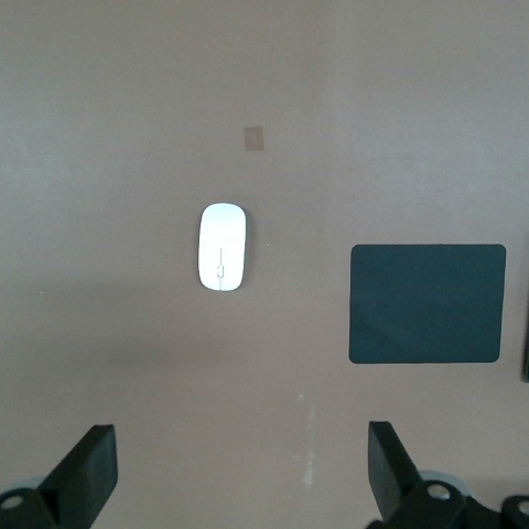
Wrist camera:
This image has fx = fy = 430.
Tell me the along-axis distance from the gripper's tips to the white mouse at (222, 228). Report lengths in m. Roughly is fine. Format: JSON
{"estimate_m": 0.39}
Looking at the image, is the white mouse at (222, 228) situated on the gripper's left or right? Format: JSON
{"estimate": "left"}
